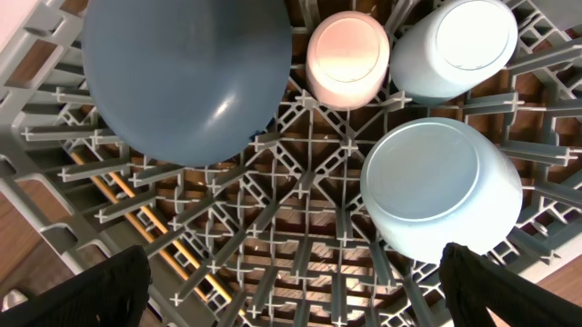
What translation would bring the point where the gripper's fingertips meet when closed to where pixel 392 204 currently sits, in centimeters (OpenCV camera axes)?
(7.8, -0.3, 12.5)

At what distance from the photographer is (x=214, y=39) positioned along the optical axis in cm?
21.0

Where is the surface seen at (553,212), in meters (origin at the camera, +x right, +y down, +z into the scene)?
(0.256, 0.048, 0.282)

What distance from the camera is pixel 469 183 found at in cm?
19.3

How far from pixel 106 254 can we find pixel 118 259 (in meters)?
0.28

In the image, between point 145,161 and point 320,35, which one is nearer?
point 320,35

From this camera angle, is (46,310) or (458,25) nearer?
(46,310)

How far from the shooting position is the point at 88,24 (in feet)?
0.80

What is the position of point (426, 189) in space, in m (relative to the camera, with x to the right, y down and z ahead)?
(0.098, 0.019, 0.208)

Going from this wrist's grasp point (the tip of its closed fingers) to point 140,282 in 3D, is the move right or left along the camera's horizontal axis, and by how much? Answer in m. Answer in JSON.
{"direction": "left", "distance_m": 0.045}

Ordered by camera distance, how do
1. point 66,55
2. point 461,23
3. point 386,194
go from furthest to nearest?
point 66,55 > point 386,194 > point 461,23

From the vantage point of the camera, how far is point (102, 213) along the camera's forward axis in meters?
0.29

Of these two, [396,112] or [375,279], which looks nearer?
[396,112]

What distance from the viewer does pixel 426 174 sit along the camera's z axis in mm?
213

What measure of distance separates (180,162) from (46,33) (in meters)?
0.17

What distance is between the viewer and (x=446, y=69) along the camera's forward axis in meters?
0.20

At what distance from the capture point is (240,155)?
1.084ft

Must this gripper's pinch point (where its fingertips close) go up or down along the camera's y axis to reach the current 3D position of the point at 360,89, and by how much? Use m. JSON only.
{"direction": "up", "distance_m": 0.087}

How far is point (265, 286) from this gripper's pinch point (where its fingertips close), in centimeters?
22.7

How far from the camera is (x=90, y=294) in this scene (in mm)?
68

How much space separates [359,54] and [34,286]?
1.719 feet

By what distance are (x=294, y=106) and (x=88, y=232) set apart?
0.26m

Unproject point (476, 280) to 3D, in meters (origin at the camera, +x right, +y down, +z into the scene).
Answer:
(0.049, 0.031, 0.076)

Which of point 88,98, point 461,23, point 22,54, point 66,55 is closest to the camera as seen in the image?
point 461,23

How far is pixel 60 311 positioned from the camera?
0.197ft

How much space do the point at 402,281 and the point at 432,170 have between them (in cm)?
16.5

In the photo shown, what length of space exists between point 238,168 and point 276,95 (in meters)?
0.11
